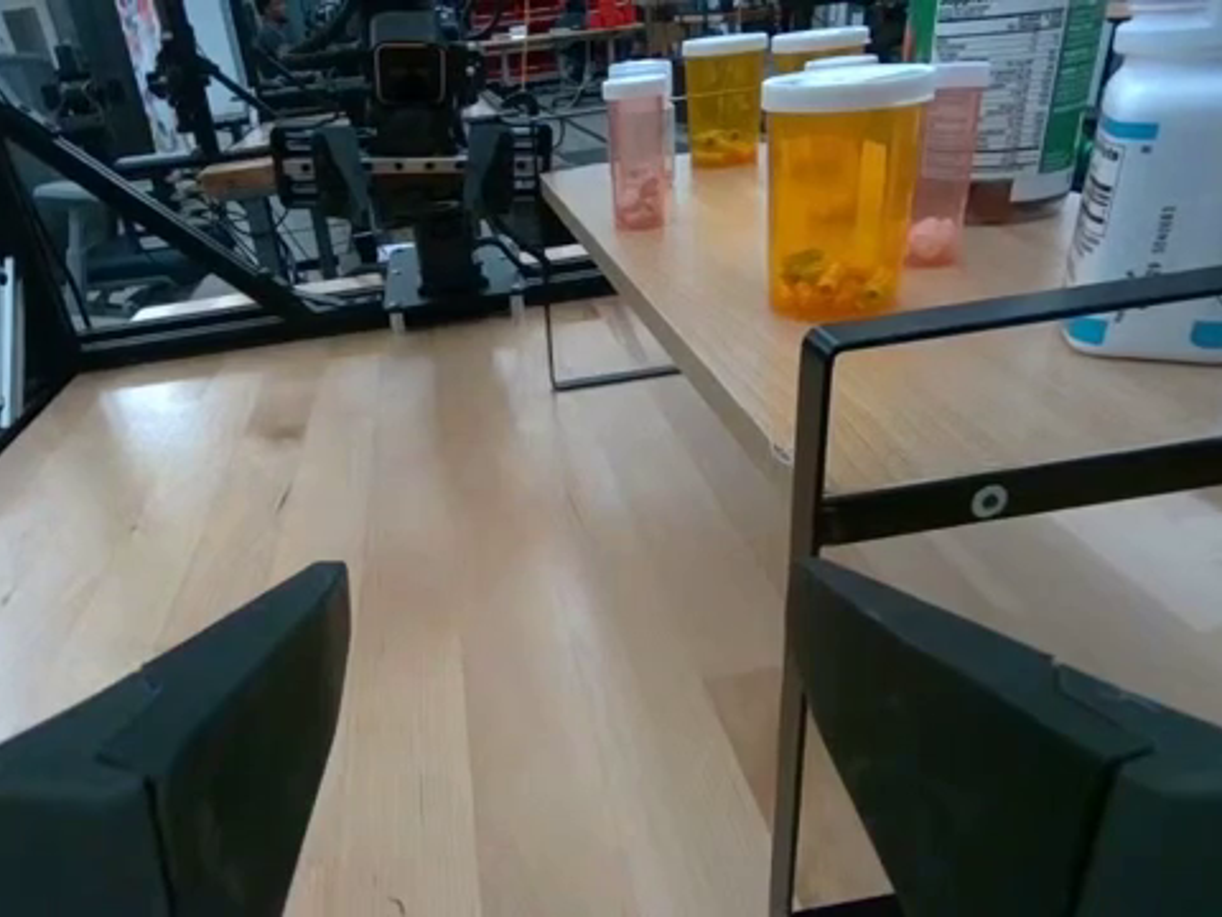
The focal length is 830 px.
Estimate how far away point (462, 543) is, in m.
0.423
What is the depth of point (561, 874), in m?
0.256
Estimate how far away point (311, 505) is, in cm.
47.5
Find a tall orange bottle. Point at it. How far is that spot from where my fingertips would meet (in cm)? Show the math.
Where the fingertips would meet: at (587, 600), depth ≈ 10.9 cm
Tall orange bottle: at (846, 184), depth ≈ 22.3 cm
Ahead = object depth − fingertip depth = 22.3 − 10.9 = 11.4 cm
Right of the fingertips ≈ 8.1 cm
Down from the fingertips ≈ -9.3 cm
Total distance = √(ahead² + right² + down²) = √(11.4² + 8.1² + (-9.3)²) = 16.8 cm
